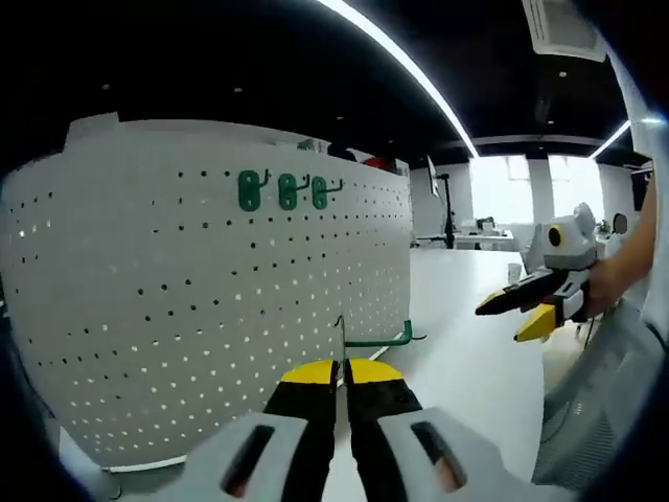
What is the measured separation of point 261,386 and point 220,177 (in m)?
0.25

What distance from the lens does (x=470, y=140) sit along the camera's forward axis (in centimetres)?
341.7

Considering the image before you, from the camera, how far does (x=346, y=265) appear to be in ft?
1.11

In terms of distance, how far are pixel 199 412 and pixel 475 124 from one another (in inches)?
195.86

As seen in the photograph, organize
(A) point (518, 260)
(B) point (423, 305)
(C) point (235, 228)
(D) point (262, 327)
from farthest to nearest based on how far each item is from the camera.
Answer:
(A) point (518, 260)
(B) point (423, 305)
(D) point (262, 327)
(C) point (235, 228)

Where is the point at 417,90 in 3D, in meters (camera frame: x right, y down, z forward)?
(1.160, -2.377, 2.380)

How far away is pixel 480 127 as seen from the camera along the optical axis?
3.20 m

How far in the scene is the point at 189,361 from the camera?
0.17 meters

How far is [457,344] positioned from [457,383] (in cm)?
13.6

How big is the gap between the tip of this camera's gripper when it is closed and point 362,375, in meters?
0.04

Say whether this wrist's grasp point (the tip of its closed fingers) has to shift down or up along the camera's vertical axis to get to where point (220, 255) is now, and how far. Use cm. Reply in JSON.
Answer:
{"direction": "up", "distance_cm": 5.0}

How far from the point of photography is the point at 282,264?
0.26 meters

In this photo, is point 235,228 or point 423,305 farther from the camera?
point 423,305

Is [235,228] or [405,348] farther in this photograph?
[405,348]

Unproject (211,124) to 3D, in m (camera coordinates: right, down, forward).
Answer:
(-1.565, -1.627, 2.082)

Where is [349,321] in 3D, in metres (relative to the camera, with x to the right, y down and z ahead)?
(0.021, 0.109, 0.353)

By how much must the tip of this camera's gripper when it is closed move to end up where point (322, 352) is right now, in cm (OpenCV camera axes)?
(-2.0, 9.7, 18.8)

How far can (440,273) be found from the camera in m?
1.05

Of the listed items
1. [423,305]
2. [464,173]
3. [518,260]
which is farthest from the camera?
[464,173]

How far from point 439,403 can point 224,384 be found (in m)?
0.31

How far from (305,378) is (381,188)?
380 millimetres

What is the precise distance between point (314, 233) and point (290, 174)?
8.4 centimetres

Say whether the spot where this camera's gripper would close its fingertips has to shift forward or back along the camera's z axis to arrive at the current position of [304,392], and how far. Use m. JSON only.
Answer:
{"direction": "back", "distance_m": 0.053}

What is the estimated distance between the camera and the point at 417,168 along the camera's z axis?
508.9 cm

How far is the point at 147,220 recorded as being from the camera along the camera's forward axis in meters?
0.14

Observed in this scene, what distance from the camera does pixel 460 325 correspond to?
497 millimetres

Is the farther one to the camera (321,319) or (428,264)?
(428,264)
